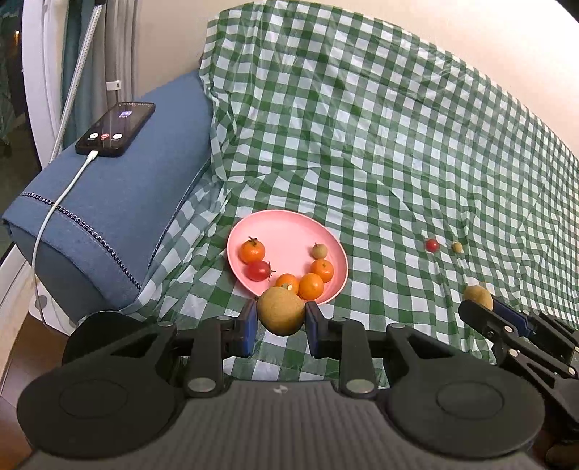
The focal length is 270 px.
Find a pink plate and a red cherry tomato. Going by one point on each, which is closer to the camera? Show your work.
Pink plate: pixel (288, 234), depth ≈ 47.7 cm
Red cherry tomato: pixel (258, 271), depth ≈ 39.0 cm
Comparison: 39.0 < 47.7
Closer to the camera: red cherry tomato
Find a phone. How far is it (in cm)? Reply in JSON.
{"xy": [113, 132], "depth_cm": 29.4}
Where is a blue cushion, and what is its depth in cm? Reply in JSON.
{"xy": [99, 243], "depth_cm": 22.7}
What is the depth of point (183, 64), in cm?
79.1
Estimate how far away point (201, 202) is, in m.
0.455
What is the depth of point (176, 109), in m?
0.420
